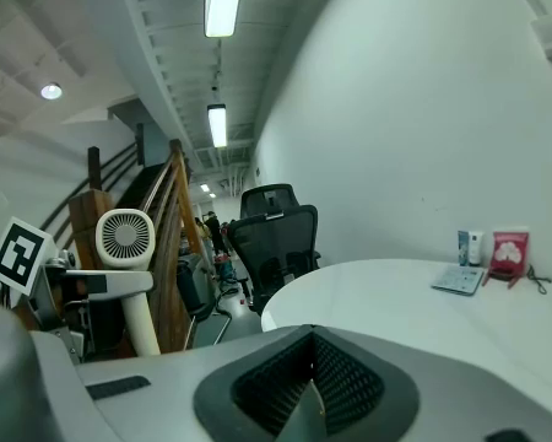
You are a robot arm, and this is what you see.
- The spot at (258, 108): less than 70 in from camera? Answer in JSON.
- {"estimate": false}
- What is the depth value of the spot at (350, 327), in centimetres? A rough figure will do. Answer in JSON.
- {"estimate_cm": 33}
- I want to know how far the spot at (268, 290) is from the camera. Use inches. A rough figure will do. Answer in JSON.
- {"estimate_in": 44}
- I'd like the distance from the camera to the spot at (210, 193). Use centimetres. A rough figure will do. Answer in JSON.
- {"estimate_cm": 419}
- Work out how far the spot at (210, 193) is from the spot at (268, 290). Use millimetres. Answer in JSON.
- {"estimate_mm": 3552}
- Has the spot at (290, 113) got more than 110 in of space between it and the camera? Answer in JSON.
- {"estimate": false}
